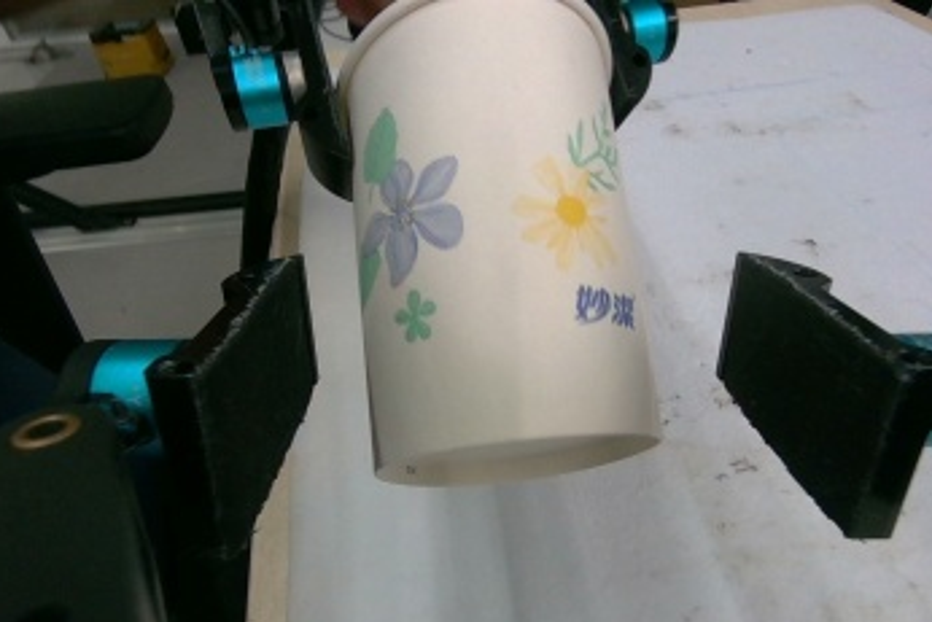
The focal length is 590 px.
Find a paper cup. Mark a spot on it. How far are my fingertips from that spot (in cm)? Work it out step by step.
Where the fingertips would meet: at (517, 356), depth ≈ 11.2 cm
Paper cup: at (505, 297), depth ≈ 9.2 cm
Forward = object depth - fingertip depth = 9.2 - 11.2 = -2.0 cm
Right of the fingertips ≈ -0.3 cm
Down from the fingertips ≈ -1.0 cm
Distance = sqrt(forward^2 + right^2 + down^2) = sqrt((-2.0)^2 + (-0.3)^2 + (-1.0)^2) = 2.3 cm
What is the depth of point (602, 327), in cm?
9.5
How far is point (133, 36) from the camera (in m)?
1.99
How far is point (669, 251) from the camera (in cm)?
29.7
